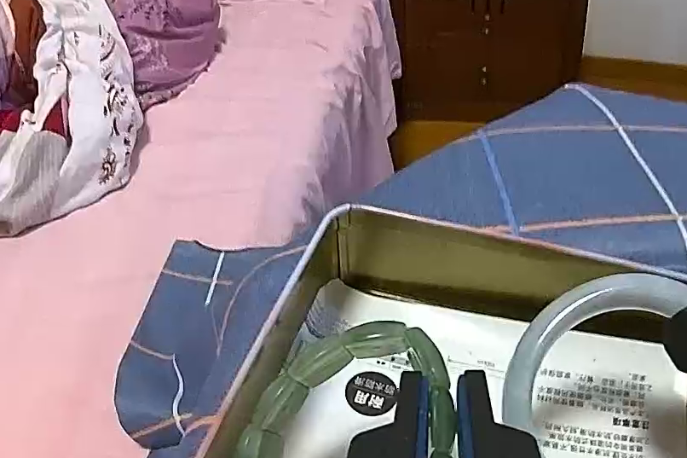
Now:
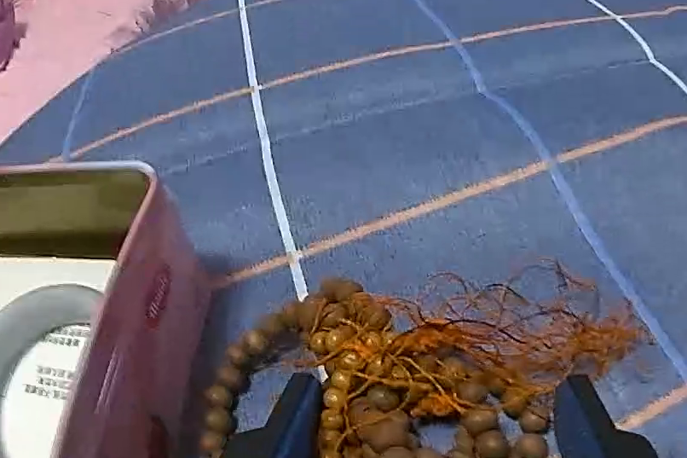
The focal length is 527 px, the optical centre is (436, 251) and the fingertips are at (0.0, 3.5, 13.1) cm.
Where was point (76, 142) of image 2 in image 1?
[519, 217]
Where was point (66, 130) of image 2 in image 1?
[501, 202]
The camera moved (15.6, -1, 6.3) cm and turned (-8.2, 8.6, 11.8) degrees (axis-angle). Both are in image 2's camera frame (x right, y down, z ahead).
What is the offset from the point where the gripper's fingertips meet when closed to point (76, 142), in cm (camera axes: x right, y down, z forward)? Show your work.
Same point in image 1: (519, 217)
Lens distortion: too large to triangulate
Estimated depth ~ 19.3 cm
Right of the camera ~ -16.2 cm
Down from the camera ~ -5.0 cm
Offset = (right, down, depth) - fingertips = (-16.2, -5.0, 19.3) - (0.0, 3.5, 13.1) = (-16.2, -8.5, 6.2) cm
Would closing now pinch that exact spot? no
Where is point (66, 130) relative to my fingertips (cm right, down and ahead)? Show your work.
Same point in image 1: (501, 202)
Lens distortion: too large to triangulate
Estimated depth ~ 19.9 cm
Right of the camera ~ -17.5 cm
Down from the camera ~ -5.7 cm
Offset = (right, down, depth) - fingertips = (-17.5, -5.7, 19.9) - (0.0, 3.5, 13.1) = (-17.5, -9.2, 6.8) cm
Would closing now pinch that exact spot? no
